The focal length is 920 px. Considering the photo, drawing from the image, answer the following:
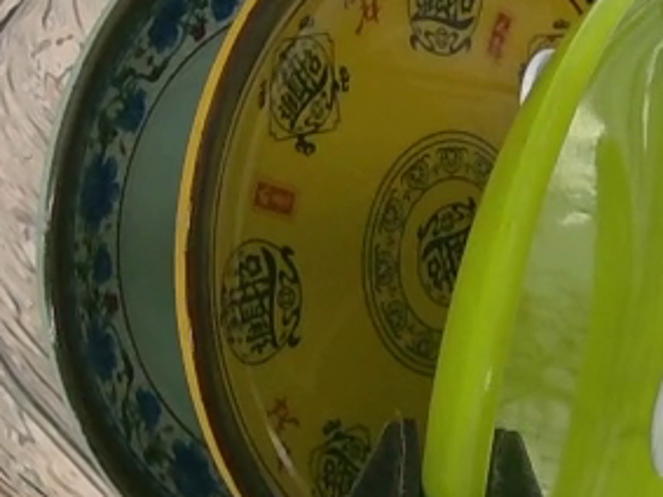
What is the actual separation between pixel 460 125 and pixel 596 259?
0.044m

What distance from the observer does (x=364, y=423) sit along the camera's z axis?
0.626ft

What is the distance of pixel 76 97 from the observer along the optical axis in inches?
6.40

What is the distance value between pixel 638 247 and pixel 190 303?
0.097 metres

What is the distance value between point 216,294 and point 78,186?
2.9cm

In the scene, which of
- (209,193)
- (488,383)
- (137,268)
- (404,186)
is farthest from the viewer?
(404,186)

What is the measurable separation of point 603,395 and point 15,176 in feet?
0.400

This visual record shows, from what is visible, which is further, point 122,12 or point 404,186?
point 404,186

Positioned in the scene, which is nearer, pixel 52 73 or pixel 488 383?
pixel 488 383

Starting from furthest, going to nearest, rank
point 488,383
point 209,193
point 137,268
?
point 137,268, point 209,193, point 488,383

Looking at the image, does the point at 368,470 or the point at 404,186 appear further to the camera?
the point at 404,186

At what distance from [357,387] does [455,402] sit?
0.085m

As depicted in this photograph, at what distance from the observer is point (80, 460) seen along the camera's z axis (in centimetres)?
18.4

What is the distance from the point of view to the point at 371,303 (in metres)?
0.191

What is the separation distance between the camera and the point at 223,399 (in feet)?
0.522

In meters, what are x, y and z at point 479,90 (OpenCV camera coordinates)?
(0.033, -0.035, 0.207)

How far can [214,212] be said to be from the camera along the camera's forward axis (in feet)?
0.512

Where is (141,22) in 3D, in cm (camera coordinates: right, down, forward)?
(-3.2, -3.9, 17.2)

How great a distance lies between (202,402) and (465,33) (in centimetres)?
9.9

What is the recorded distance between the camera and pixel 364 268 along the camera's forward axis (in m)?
0.189

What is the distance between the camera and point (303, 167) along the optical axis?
0.176 metres

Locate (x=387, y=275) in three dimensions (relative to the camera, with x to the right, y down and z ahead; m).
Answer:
(0.012, 0.006, 0.193)

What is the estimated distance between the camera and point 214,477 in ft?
0.621
